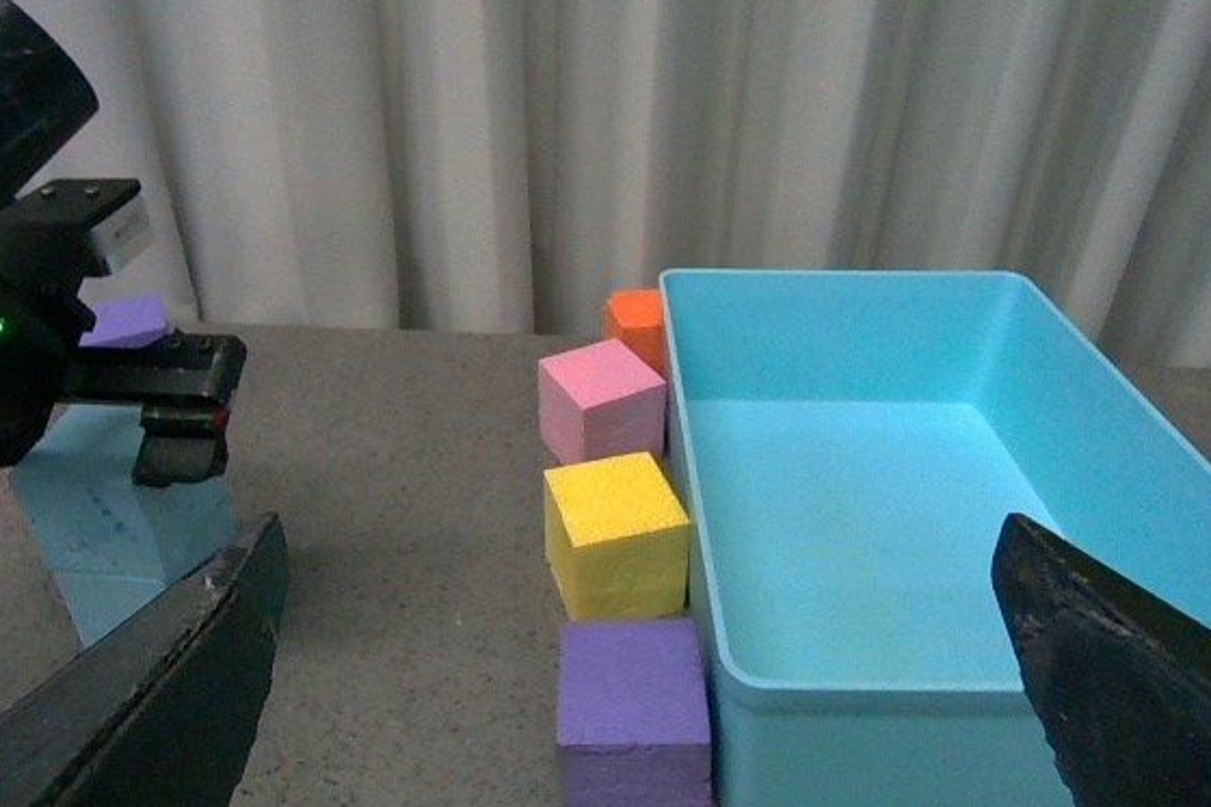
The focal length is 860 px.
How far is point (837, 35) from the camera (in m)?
0.574
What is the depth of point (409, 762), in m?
0.372
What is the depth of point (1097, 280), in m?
0.650
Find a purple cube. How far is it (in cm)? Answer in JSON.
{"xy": [630, 689], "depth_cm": 33.4}
